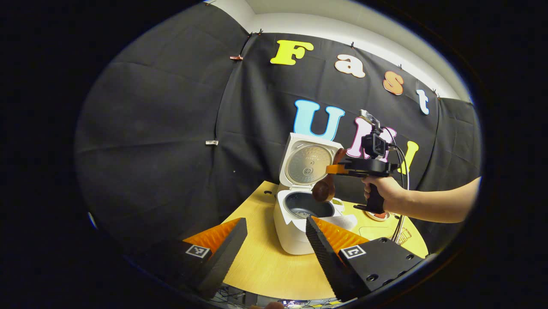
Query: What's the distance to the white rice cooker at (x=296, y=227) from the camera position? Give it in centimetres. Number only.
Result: 30.4
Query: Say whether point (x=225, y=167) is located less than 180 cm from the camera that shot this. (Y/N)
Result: Y.
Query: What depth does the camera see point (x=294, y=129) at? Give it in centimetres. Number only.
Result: 86.7
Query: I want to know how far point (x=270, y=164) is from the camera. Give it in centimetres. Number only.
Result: 93.1
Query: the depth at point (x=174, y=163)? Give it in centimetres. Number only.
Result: 60.8
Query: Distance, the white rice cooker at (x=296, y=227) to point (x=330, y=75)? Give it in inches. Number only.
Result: 38.8
